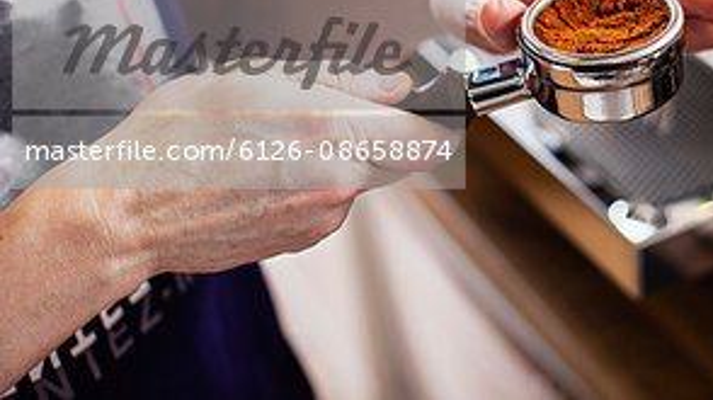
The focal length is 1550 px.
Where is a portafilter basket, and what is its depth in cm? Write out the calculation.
Location: (571, 71)
Edge pixels: (398, 105), (682, 52)
Size in pixels = sqrt((682 - 398)**2 + (105 - 52)**2) = 289 px
Real size ~ 11.8 cm
Depth = focal length * real size / size in pixels = 1550 * 11.8 / 289 = 63.3 cm
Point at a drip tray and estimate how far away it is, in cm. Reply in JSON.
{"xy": [668, 175], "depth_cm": 93.5}
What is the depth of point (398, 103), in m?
0.633
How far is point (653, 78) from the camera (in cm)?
63.0
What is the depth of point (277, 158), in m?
0.620
